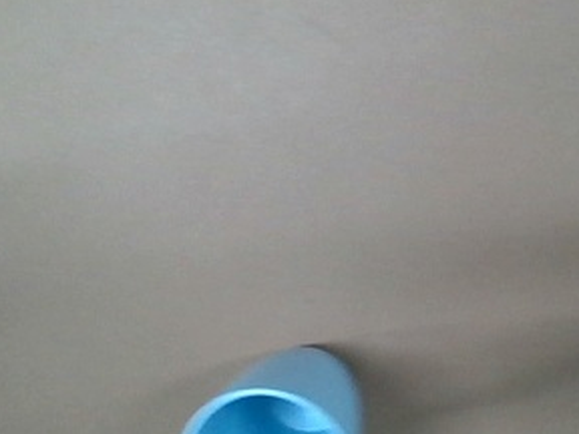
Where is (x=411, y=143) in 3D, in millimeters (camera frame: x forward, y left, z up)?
(412, -65, 39)

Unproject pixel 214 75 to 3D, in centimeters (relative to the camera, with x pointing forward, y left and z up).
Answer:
(42.9, 4.1, 7.7)

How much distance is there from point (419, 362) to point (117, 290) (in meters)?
0.18

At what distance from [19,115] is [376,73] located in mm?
207

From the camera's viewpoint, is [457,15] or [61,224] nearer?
[457,15]

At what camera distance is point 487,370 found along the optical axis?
420 mm

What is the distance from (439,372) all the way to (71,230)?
0.739 ft

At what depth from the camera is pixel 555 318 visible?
409 millimetres

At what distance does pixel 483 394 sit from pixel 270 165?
0.17m

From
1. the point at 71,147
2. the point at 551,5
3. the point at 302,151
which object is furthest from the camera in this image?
the point at 71,147

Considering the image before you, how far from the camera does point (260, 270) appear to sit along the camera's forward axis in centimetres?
43.8

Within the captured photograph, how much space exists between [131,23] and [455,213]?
0.21 metres

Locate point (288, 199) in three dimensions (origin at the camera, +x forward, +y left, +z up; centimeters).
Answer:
(43.0, 0.0, 0.9)

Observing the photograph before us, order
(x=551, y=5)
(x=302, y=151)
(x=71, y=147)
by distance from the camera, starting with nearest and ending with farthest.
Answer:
1. (x=551, y=5)
2. (x=302, y=151)
3. (x=71, y=147)

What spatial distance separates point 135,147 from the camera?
0.44 meters

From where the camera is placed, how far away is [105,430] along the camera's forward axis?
471 millimetres

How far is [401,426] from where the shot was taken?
0.43 meters

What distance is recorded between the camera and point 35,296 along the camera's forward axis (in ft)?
1.54

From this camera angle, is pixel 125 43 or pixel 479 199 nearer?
pixel 479 199

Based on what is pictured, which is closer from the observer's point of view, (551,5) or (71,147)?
(551,5)

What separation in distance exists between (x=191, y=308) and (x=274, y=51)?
0.500 ft

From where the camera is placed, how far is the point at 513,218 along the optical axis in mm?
406

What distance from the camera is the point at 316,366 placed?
1.310 feet
